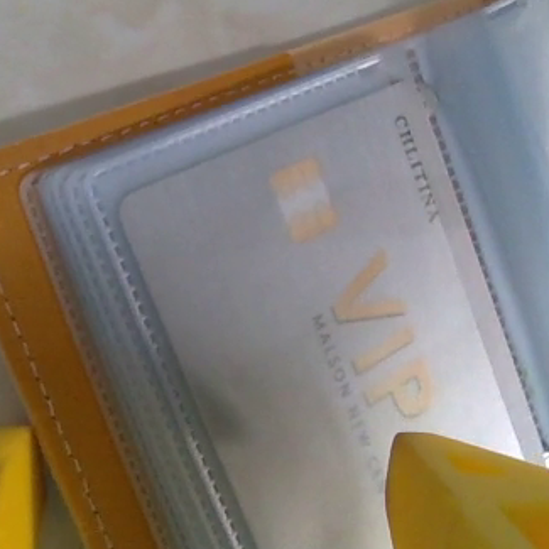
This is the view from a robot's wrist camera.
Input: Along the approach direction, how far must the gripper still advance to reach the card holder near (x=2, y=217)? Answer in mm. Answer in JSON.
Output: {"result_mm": 15}
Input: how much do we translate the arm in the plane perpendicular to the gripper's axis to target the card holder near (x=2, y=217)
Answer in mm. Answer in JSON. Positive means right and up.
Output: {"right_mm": -30, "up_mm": 31}
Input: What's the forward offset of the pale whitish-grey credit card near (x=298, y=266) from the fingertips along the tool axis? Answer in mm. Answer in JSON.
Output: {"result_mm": 19}
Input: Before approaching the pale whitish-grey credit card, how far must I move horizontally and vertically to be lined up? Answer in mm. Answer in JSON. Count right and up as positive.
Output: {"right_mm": 12, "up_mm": 22}
